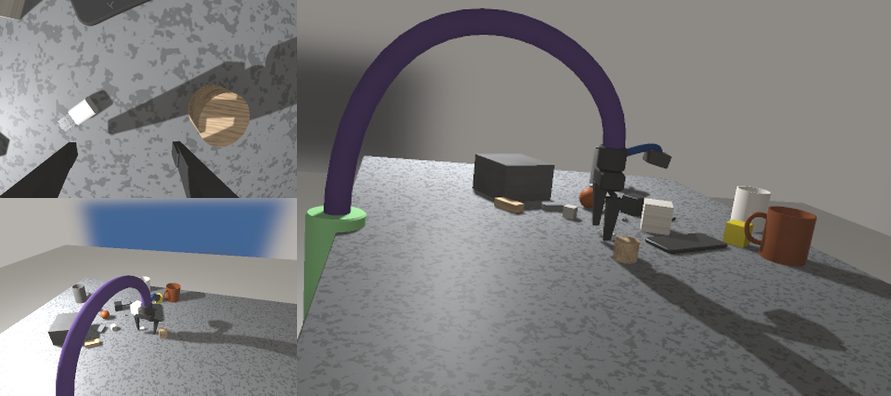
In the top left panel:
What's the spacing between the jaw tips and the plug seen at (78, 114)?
0.05m.
